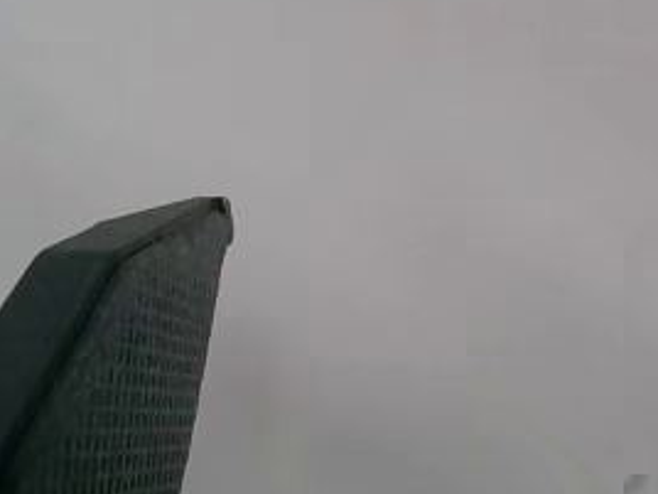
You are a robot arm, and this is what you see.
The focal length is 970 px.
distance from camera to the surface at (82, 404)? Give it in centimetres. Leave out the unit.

7.1

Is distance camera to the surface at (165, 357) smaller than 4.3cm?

no

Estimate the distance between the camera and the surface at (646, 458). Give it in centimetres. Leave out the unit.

14.9

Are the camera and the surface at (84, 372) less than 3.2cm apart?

no

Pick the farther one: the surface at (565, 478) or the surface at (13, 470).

surface at (565, 478)

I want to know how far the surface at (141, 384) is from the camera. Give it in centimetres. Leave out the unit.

8.2

